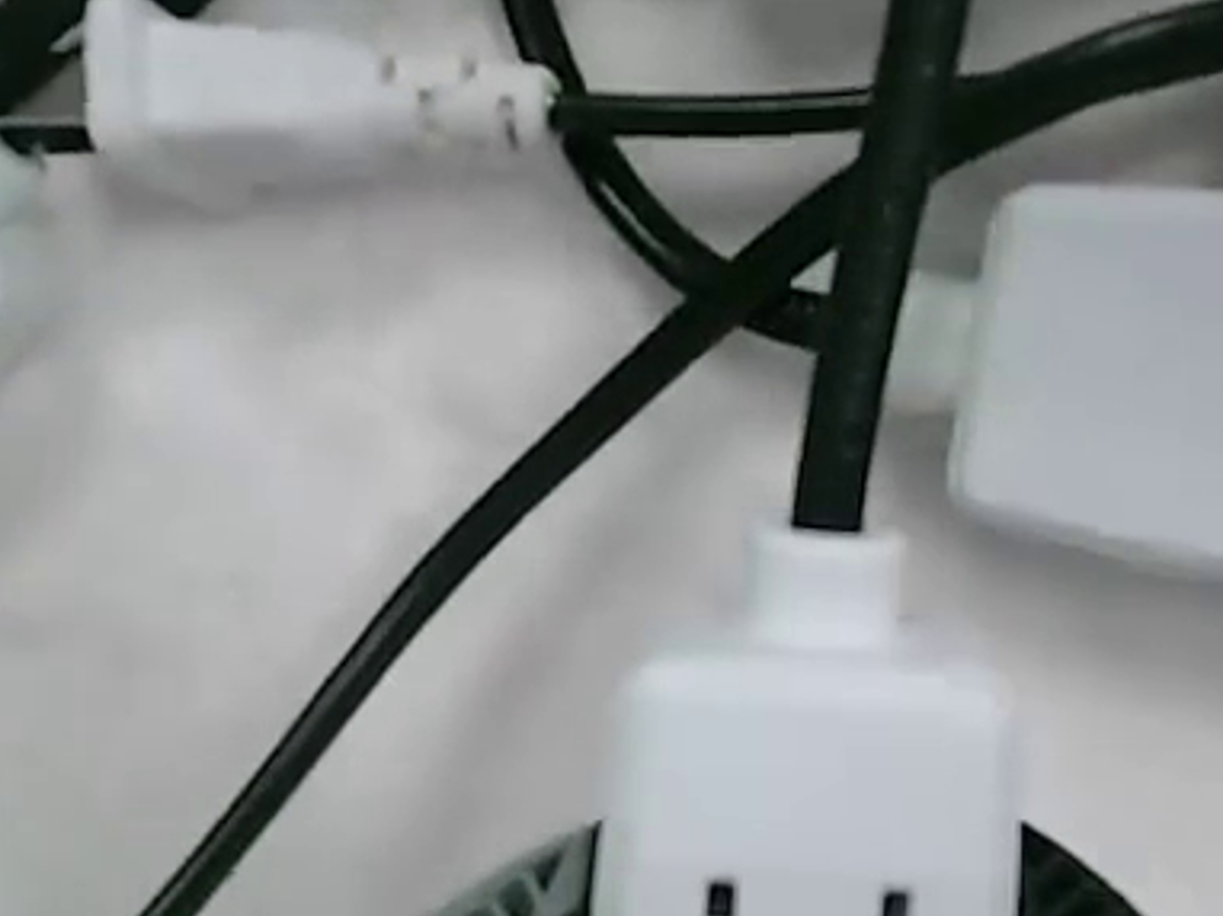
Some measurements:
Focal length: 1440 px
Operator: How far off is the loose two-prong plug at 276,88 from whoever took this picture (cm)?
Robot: 12.9 cm
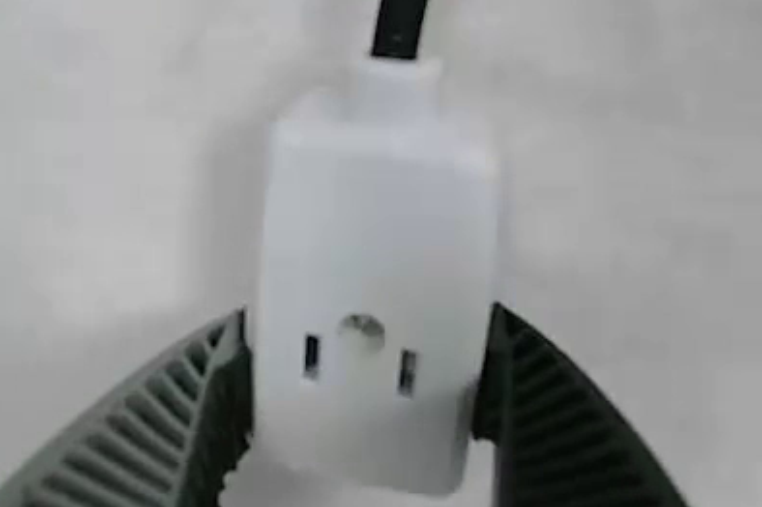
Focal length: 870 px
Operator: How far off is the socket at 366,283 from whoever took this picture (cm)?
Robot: 10.9 cm
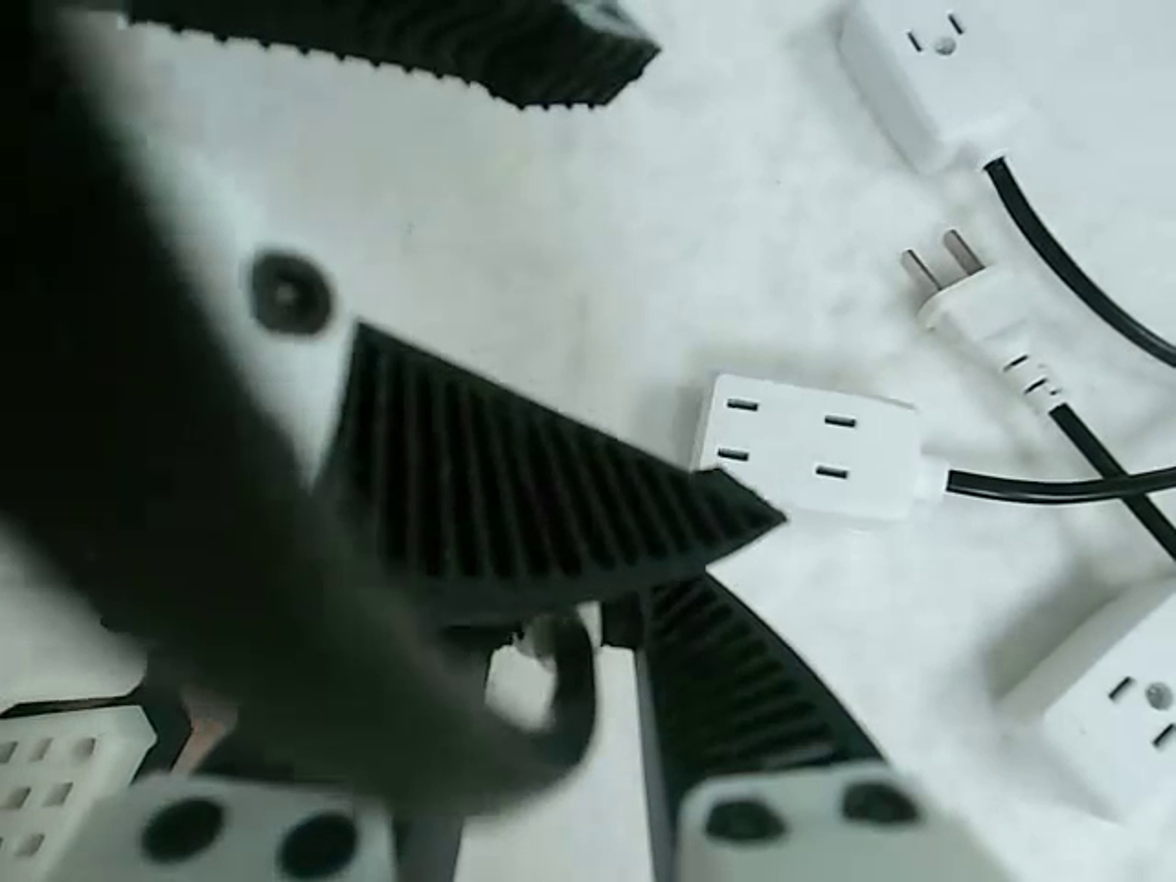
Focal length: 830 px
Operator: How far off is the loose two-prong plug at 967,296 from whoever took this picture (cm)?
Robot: 20.5 cm
